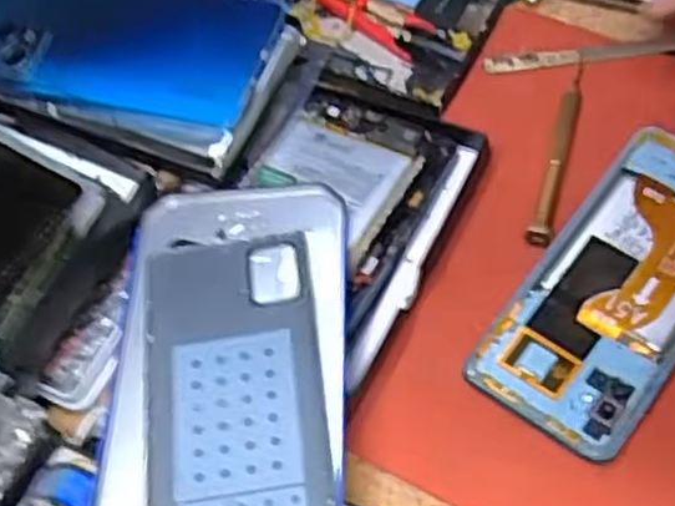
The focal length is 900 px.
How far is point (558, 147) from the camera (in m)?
0.44
